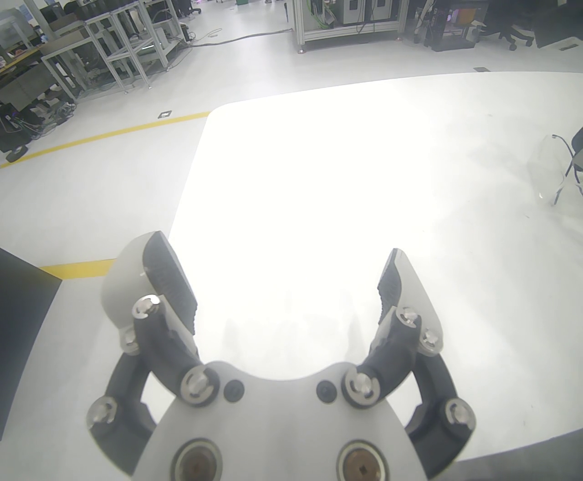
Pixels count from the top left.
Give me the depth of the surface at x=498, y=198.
25.1 centimetres

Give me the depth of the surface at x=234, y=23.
389.9 centimetres

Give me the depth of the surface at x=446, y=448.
5.2 centimetres

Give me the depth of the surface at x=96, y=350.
96.5 centimetres

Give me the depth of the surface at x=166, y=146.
178.3 centimetres

